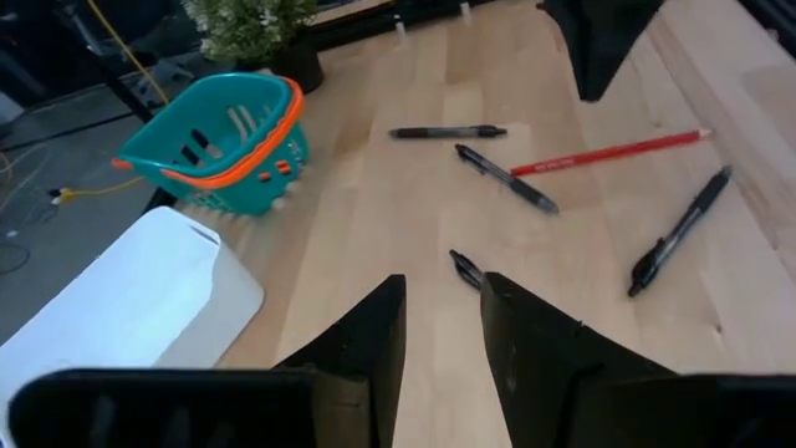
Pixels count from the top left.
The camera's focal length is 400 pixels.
What's the approach-axis offset to the teal basket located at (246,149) from the fingertips?
Around 31 cm forward.
hmm, the red pencil... left of my hand or right?
For the red pencil, it's right.
In the image seen by the wrist camera, must the arm shift upward or downward to aim at the white bin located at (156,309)?
I'd say down.
Test item: indicate whether the black pen located at (644,269) is located left or right of the gripper.
Right, judging by the image.
